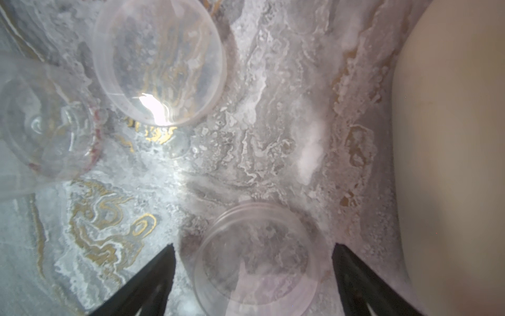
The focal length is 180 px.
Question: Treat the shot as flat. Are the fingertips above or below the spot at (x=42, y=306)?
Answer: above

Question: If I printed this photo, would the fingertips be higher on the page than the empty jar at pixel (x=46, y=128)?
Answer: no

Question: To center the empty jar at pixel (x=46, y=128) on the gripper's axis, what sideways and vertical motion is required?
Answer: left: 0.106 m / up: 0.059 m

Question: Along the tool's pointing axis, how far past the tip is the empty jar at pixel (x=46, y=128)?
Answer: roughly 0.023 m

